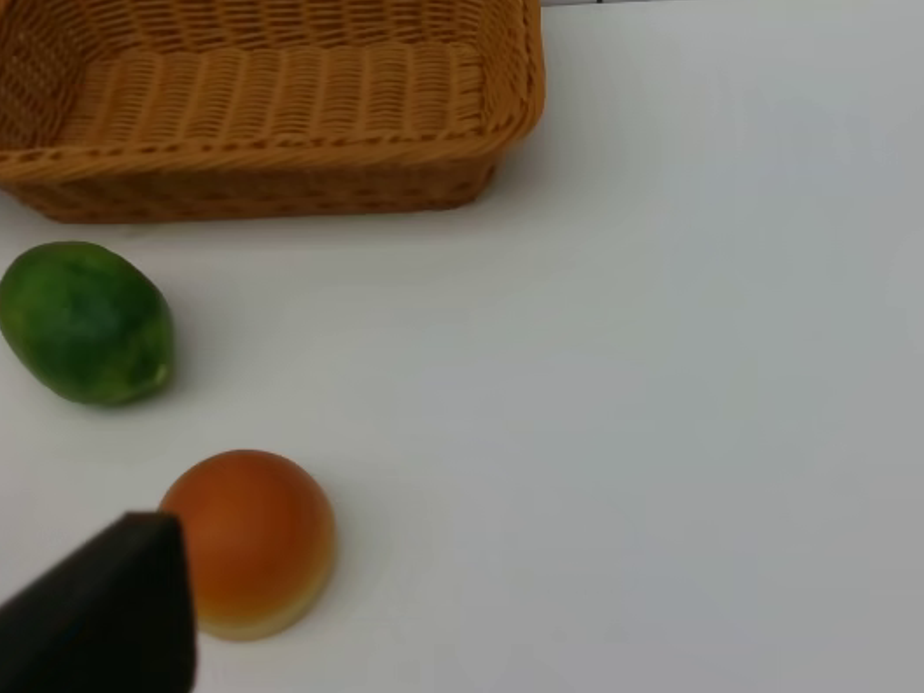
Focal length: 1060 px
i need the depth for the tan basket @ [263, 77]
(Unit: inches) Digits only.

25.2

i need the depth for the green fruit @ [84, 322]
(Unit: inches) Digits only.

17.3

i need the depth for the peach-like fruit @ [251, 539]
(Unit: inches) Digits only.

14.8

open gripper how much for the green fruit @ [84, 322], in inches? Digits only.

3.2

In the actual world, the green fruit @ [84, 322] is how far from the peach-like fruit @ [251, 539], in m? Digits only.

0.129

